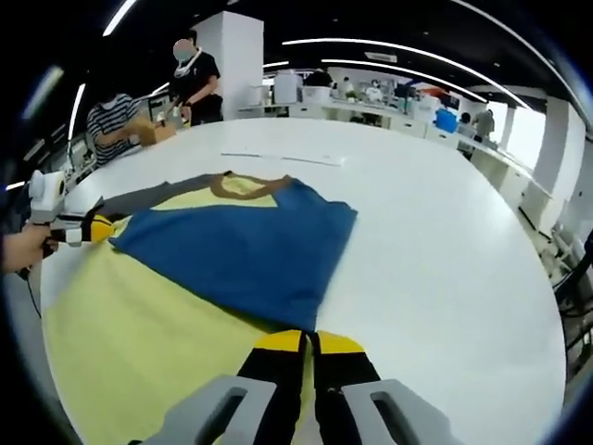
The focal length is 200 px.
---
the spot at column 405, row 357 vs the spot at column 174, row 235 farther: The spot at column 174, row 235
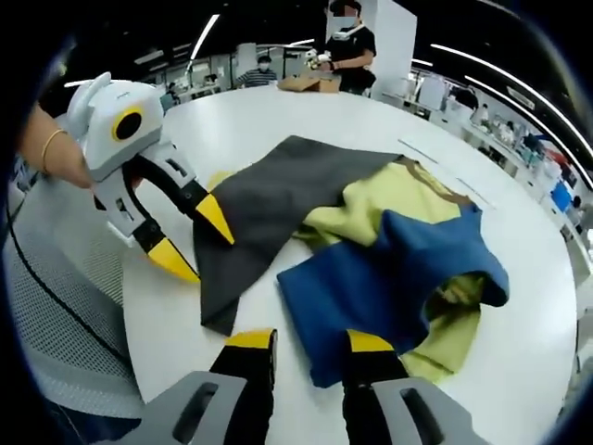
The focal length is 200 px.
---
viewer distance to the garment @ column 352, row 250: 14.9 centimetres
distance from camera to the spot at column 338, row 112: 54.5 centimetres
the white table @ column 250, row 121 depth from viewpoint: 44.3 centimetres
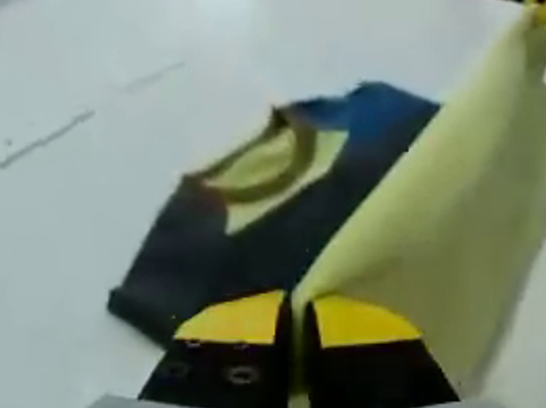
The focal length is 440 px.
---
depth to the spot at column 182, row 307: 27.0 centimetres
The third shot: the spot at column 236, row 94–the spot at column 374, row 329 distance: 39.7 centimetres
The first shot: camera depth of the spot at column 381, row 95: 424.2 centimetres
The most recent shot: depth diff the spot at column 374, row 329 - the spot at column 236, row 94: -36.4 centimetres
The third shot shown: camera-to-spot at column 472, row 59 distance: 48.3 centimetres
